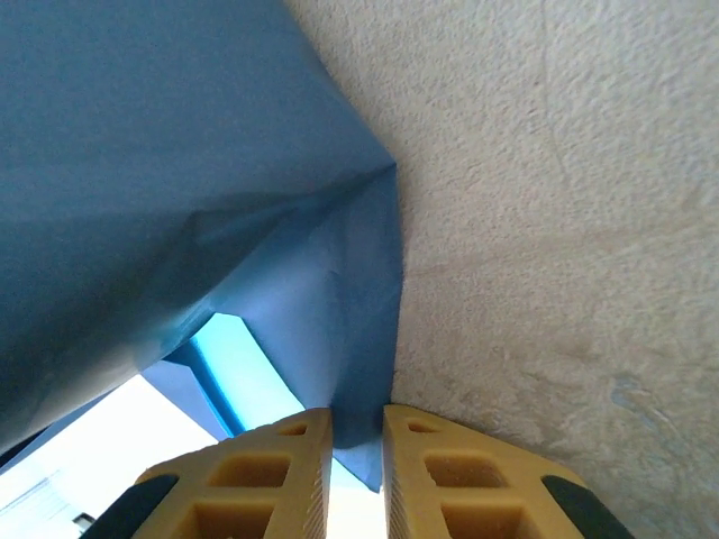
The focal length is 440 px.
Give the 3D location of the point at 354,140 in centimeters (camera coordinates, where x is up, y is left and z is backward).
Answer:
(1.8, 0.0, -6.4)

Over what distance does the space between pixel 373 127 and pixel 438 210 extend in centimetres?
1.6

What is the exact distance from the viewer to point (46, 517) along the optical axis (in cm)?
58.7

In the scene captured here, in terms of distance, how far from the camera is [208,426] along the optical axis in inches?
5.63

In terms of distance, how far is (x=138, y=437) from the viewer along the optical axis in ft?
0.713

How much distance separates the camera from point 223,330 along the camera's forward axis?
0.113 metres

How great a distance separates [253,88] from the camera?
0.203 feet

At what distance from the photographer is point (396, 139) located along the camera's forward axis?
64 millimetres

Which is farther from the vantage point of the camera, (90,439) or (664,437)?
(90,439)

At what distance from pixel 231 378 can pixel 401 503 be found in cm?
7.5

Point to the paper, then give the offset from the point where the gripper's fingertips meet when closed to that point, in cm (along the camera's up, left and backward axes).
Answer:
(338, 292), offset (2.9, 0.4, 1.3)

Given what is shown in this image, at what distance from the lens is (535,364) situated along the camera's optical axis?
65mm

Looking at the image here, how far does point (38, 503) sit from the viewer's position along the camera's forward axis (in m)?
0.583

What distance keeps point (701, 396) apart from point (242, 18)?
78mm

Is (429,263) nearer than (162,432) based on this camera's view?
Yes

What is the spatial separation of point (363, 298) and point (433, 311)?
13mm

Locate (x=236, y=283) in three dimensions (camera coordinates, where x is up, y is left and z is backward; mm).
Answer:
(-3, 24, -87)

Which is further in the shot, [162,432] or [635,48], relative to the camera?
[162,432]
